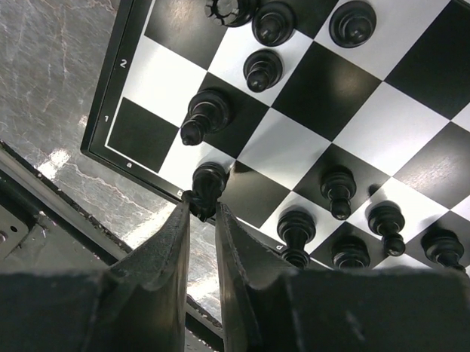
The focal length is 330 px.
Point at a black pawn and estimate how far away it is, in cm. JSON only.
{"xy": [296, 225], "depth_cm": 16.3}
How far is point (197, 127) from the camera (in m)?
0.124
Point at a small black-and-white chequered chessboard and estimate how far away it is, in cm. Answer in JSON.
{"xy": [402, 108], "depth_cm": 13.0}
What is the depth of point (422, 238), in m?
0.158
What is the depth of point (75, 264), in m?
0.267
